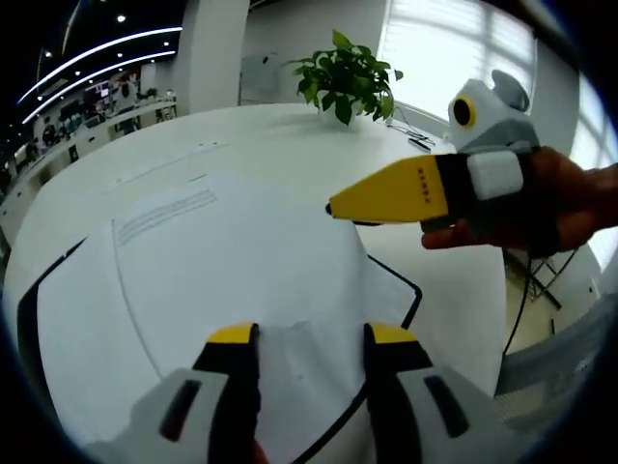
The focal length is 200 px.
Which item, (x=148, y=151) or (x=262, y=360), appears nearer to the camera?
(x=262, y=360)

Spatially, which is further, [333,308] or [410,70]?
[410,70]

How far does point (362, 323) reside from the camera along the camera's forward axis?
0.421 feet

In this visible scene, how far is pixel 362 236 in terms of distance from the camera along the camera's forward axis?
0.721ft

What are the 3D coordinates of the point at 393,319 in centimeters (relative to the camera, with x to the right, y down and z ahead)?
(6.1, 6.5, 13.3)

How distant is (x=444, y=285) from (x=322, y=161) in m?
0.291

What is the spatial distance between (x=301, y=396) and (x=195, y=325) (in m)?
0.082

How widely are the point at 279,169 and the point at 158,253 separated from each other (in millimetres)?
225

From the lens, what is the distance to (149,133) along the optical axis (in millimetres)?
487

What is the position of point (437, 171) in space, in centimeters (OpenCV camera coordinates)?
(6.2, -2.9, 8.2)

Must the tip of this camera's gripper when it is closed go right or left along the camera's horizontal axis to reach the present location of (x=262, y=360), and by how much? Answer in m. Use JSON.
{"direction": "left", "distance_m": 0.033}

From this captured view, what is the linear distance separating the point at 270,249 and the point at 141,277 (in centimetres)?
12.2

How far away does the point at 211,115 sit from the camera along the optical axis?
0.678 meters

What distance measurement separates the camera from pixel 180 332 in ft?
0.340

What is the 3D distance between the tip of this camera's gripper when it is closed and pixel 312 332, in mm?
9

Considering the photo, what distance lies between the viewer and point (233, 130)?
0.491 metres

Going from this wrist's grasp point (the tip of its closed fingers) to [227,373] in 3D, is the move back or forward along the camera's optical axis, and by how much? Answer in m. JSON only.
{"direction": "back", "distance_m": 0.055}

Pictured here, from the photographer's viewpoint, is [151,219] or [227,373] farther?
[151,219]

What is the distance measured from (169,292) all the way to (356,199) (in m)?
0.149

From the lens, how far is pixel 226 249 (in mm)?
165

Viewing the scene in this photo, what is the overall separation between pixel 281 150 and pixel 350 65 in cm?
46.7

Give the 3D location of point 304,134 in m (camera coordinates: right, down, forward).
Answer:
(-0.018, -0.261, 0.507)

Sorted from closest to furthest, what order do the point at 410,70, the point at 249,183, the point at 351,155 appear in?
the point at 249,183 < the point at 351,155 < the point at 410,70

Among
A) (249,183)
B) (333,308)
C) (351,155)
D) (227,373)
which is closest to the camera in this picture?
(227,373)

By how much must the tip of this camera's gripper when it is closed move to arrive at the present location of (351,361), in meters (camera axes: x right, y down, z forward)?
(0.021, 0.023, -0.008)

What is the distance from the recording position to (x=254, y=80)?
2.488 metres

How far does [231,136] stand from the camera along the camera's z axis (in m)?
0.441
